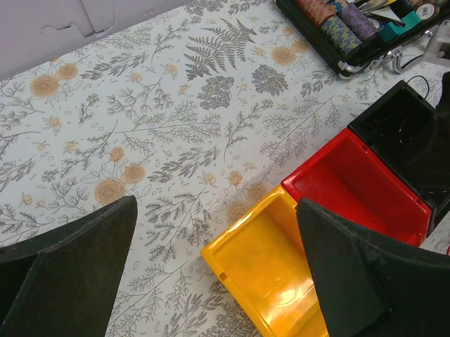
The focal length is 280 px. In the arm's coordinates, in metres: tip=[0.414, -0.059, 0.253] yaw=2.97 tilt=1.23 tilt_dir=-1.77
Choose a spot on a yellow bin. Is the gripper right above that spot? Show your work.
Yellow bin: at (256, 258)
Going straight down, the gripper lands at: (204, 244)
Gap right in the picture ≈ 0.070 m
Gap up in the picture ≈ -0.016 m
Picture right, in the arm's axes = (cos(yaw), sin(yaw)) = (cos(2.97), sin(2.97)) = (-0.985, 0.171)
Picture up, in the arm's axes = (-sin(yaw), cos(yaw)) = (-0.171, -0.985)
Move = gap right × picture right + gap up × picture up = 0.070 × (-0.985, 0.171) + (-0.016) × (-0.171, -0.985) = (-0.066, 0.028) m
Target = tip + move = (0.414, -0.059) + (-0.066, 0.028) = (0.348, -0.031) m
Length of the move = √((-0.066)² + 0.028²) = 0.072 m
Lined up (within 0.02 m)? 0.072 ≥ 0.02, so no
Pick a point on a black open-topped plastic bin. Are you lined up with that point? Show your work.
Black open-topped plastic bin: at (396, 126)
Going straight down, the gripper lands at: (204, 244)
Gap right in the picture ≈ 0.288 m
Gap up in the picture ≈ 0.176 m
Picture right, in the arm's axes = (cos(yaw), sin(yaw)) = (cos(2.97), sin(2.97)) = (-0.985, 0.171)
Picture up, in the arm's axes = (-sin(yaw), cos(yaw)) = (-0.171, -0.985)
Move = gap right × picture right + gap up × picture up = 0.288 × (-0.985, 0.171) + 0.176 × (-0.171, -0.985) = (-0.314, -0.124) m
Target = tip + move = (0.414, -0.059) + (-0.314, -0.124) = (0.100, -0.183) m
Length of the move = √((-0.314)² + (-0.124)²) = 0.338 m
Lined up (within 0.02 m)? 0.338 ≥ 0.02, so no
